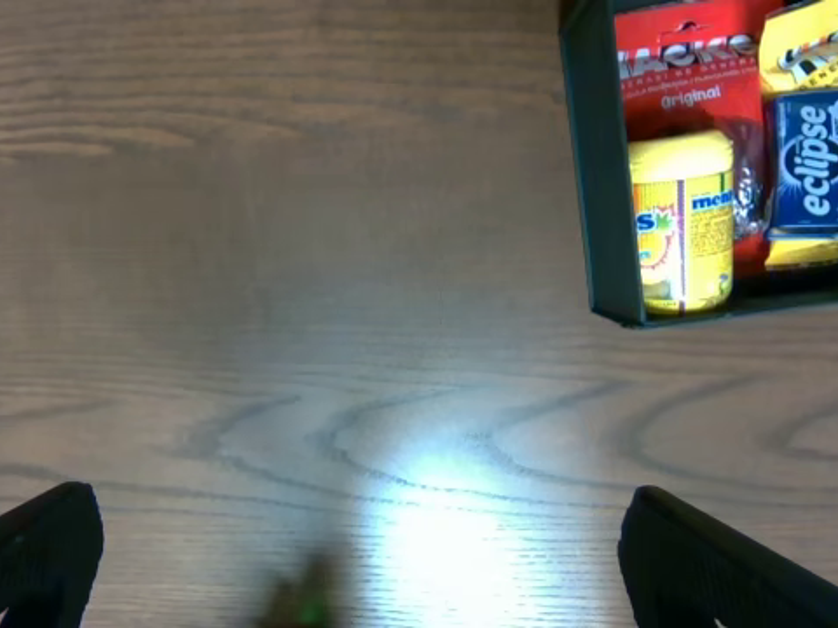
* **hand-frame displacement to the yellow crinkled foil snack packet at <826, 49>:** right: 10.0 in, up: 2.6 in and forward: 10.5 in
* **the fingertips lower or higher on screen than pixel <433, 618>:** higher
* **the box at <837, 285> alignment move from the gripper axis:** right: 10.7 in and down: 2.1 in
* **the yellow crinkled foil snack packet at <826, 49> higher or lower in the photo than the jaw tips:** higher
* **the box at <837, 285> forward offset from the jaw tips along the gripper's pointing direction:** 8.7 in
